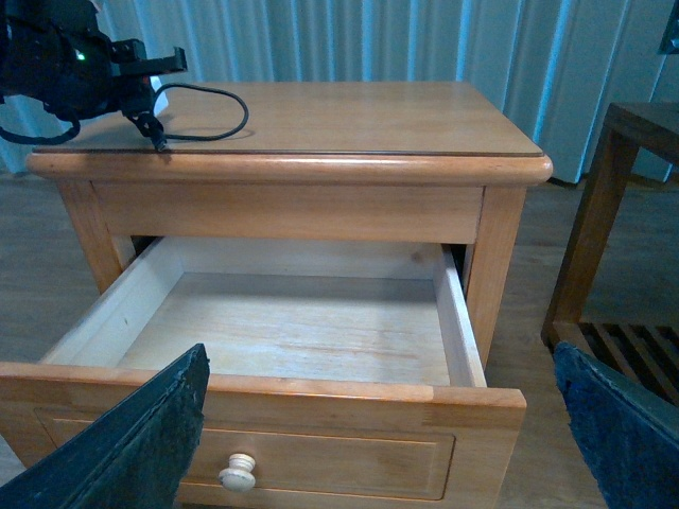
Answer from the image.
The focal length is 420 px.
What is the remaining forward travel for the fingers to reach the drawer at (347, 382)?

118 millimeters.

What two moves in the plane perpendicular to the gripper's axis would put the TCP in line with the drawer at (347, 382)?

4 millimeters to the left, 133 millimeters down.

